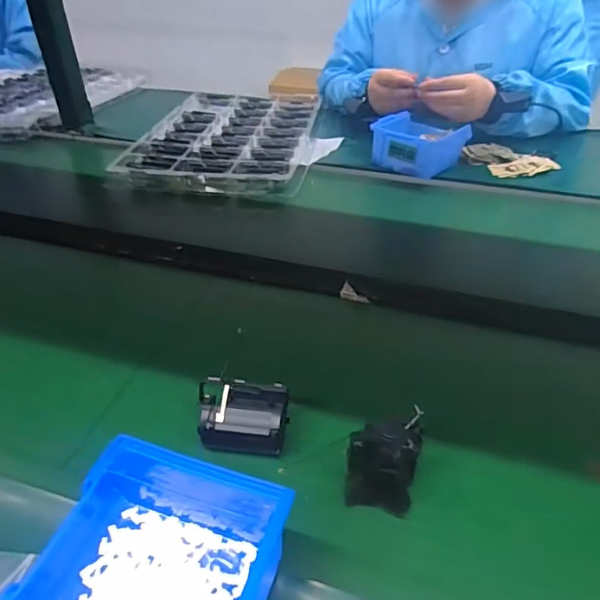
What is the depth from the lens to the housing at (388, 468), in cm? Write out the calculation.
Opposite edges: (415, 404), (393, 516)
Actual size parallel to the image plane ≈ 8.0 cm
Size in the image = √((415 - 393)² + (516 - 404)²) = 114 px
Focal length ≈ 490 px
Distance = focal length × actual size / size in the image = 490 × 8.0 / 114 = 34.4 cm
